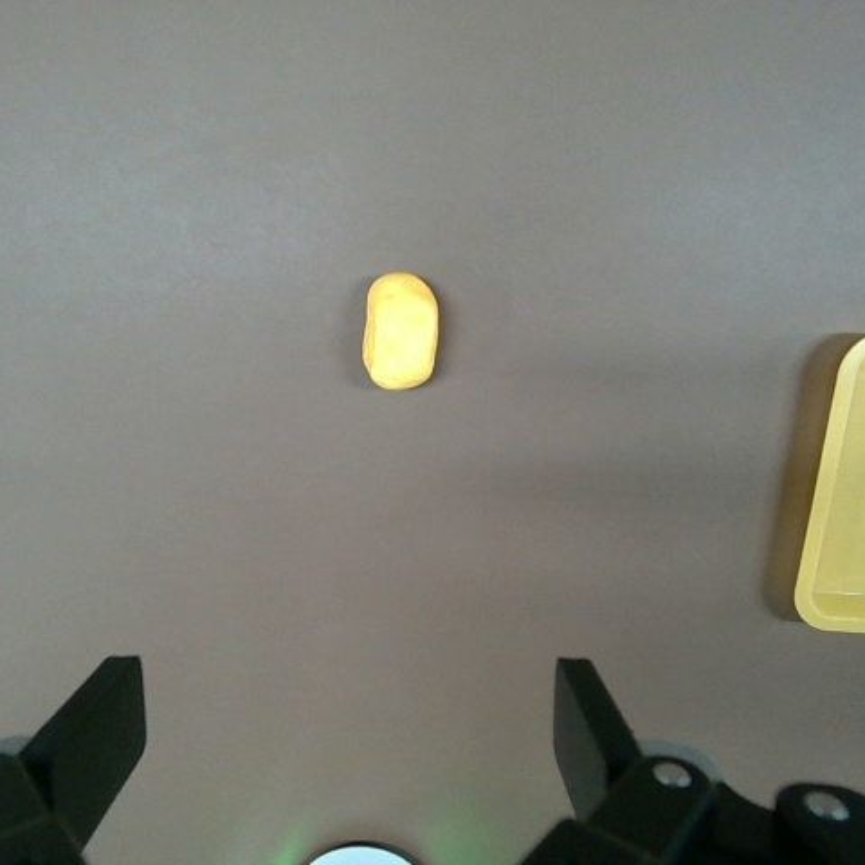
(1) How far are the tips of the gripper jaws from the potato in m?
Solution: 0.401
